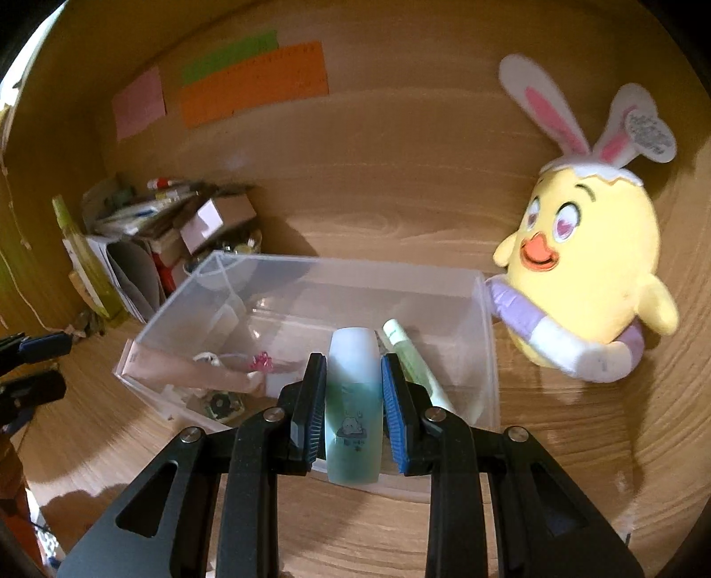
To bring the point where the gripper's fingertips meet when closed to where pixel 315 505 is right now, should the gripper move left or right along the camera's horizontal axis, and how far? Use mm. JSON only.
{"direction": "left", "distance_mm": 25}

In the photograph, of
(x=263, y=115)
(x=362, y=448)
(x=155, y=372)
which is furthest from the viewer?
(x=263, y=115)

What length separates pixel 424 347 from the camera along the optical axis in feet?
0.798

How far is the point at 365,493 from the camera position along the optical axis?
5.94 inches

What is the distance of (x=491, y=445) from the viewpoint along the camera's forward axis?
0.213 feet

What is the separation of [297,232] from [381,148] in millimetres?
152

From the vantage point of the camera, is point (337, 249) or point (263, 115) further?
point (337, 249)

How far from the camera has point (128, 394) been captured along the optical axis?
21.7 cm

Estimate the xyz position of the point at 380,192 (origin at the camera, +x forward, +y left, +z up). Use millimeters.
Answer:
(283, -33, 112)

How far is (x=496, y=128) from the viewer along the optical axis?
0.663ft

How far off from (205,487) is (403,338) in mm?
198

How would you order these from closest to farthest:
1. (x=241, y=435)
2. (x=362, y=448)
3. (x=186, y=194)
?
(x=241, y=435), (x=362, y=448), (x=186, y=194)

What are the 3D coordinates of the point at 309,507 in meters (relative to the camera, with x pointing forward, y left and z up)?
(0.145, 0.028, -0.145)

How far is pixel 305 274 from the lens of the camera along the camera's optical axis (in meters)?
0.244

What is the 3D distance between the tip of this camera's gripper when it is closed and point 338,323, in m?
0.147

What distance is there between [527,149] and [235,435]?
313mm

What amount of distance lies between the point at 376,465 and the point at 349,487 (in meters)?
0.084

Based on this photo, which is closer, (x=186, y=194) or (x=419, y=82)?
(x=419, y=82)

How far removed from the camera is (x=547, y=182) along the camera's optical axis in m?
0.159

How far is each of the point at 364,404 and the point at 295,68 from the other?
0.992 ft

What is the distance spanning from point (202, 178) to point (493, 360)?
0.393m

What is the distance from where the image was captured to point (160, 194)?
11.36 inches

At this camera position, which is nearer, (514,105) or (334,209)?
(514,105)

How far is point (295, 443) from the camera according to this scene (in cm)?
7.0

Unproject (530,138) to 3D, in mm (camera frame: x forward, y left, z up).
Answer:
(194, -177, 155)

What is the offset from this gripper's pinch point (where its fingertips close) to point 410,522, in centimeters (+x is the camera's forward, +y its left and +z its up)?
(0.1, -3.8, -11.2)

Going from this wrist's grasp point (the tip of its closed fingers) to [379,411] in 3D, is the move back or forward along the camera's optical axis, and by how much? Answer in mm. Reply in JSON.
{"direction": "back", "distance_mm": 25}
